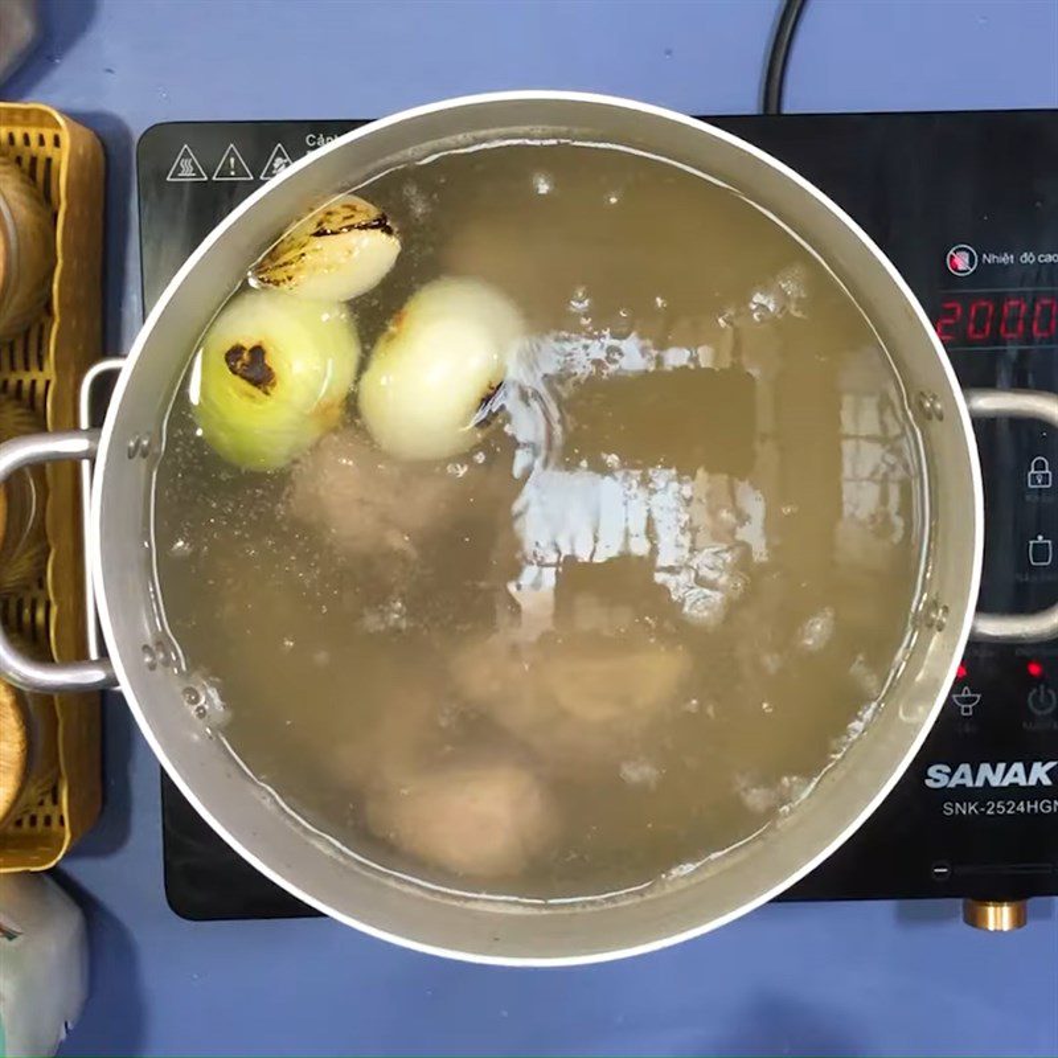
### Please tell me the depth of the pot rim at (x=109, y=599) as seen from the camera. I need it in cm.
62.0 centimetres

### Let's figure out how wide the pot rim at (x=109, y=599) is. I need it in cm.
28.4 centimetres

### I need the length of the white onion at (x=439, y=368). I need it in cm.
6.7 centimetres

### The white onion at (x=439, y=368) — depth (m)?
0.662 metres

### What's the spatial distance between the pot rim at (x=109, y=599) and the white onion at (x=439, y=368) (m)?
0.138 metres

